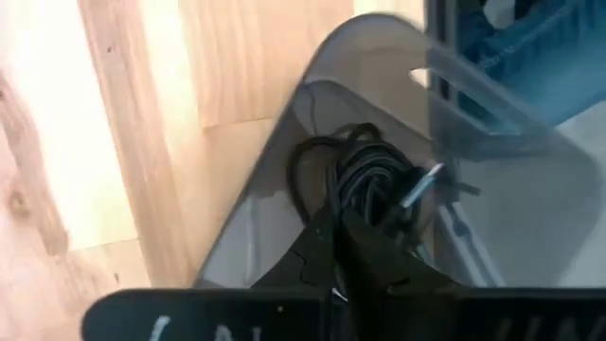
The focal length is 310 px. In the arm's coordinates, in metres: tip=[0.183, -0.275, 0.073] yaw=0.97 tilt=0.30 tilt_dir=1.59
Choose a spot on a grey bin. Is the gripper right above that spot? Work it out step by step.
Grey bin: at (280, 180)
Spot straight below the gripper: (289, 180)
Error right in the picture ≈ -0.005 m
Error up in the picture ≈ 0.000 m
Picture right, in the arm's axes = (cos(yaw), sin(yaw)) = (cos(0.97), sin(0.97)) = (0.565, 0.825)
Picture up, in the arm's axes = (-sin(yaw), cos(yaw)) = (-0.825, 0.565)
Move = error right * picture right + error up * picture up = -0.005 * (0.565, 0.825) + 0.000 * (-0.825, 0.565) = (-0.003, -0.004) m
New position = tip + move = (0.183, -0.275) + (-0.003, -0.004) = (0.180, -0.279) m
Length of the move = sqrt((-0.003)^2 + (-0.004)^2) = 0.005 m
Lined up (within 0.02 m)? 0.005 < 0.02, so yes
